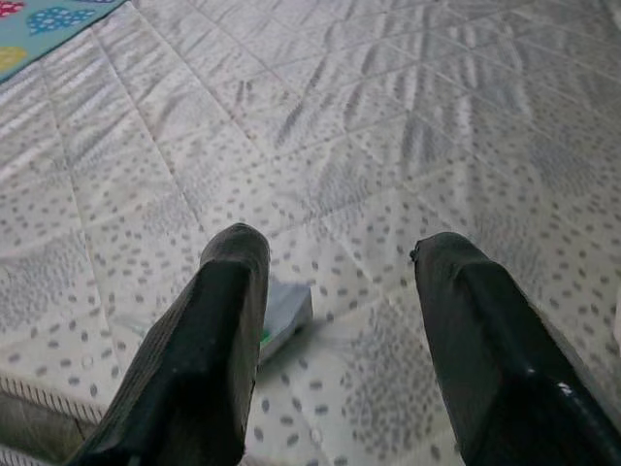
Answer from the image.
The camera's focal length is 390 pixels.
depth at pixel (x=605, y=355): 281mm
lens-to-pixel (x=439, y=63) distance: 576mm
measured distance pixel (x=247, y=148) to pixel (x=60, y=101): 302mm
